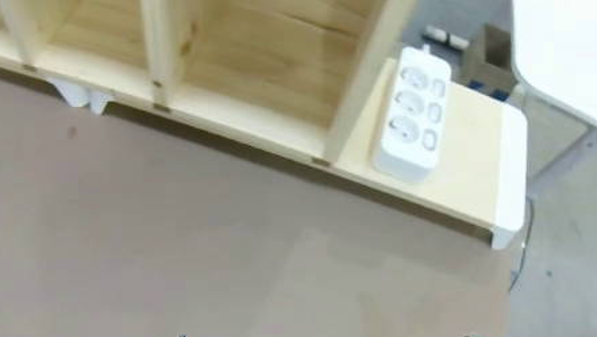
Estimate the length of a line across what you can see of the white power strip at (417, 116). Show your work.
Physical size ~ 7.2 cm
Endpoints: (386, 108), (444, 123)
Size in pixels = sqrt((444 - 386)**2 + (123 - 108)**2) = 60 px
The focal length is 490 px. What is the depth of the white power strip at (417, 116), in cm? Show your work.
Depth = focal length * physical size / size in pixels = 490 * 7.2 / 60 = 58.8 cm
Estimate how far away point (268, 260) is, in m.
0.548
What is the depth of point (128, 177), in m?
0.551
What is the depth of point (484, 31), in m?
1.754
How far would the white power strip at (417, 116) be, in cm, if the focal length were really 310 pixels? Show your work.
Depth = focal length * physical size / size in pixels = 310 * 7.2 / 60 = 37.2 cm
